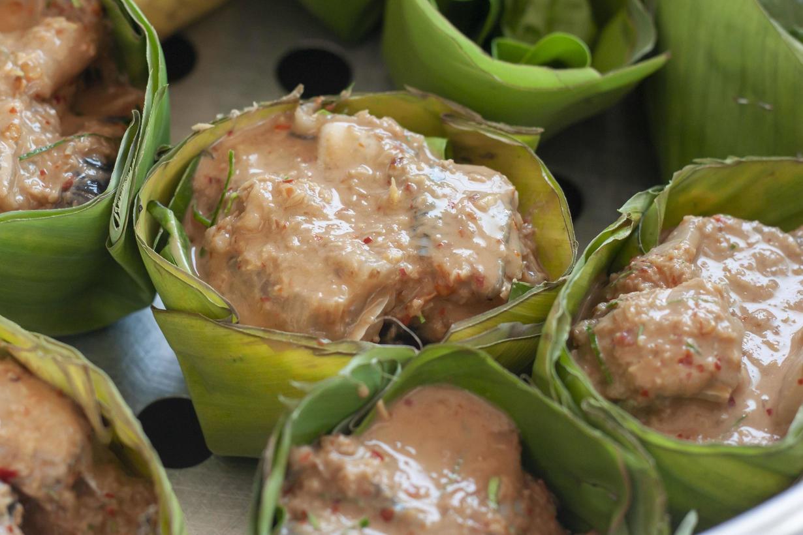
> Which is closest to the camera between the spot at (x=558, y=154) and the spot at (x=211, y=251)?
Looking at the spot at (x=558, y=154) and the spot at (x=211, y=251), the camera sits closer to the spot at (x=211, y=251).
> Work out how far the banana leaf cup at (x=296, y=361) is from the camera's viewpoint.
Judging by eye, the banana leaf cup at (x=296, y=361) is 315 mm from the camera.
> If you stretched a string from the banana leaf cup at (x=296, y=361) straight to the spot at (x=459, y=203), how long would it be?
The real-world distance between the banana leaf cup at (x=296, y=361) and the spot at (x=459, y=203) is approximately 52 mm.
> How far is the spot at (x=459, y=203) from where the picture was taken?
The distance between the camera and the spot at (x=459, y=203) comes out to 330 mm.
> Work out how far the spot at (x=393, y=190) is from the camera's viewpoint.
Relative to the camera, the spot at (x=393, y=190) sits at a depth of 330 mm.
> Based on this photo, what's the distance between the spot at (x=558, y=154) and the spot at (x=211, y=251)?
From the spot at (x=558, y=154) to the spot at (x=211, y=251) it is 140 mm.
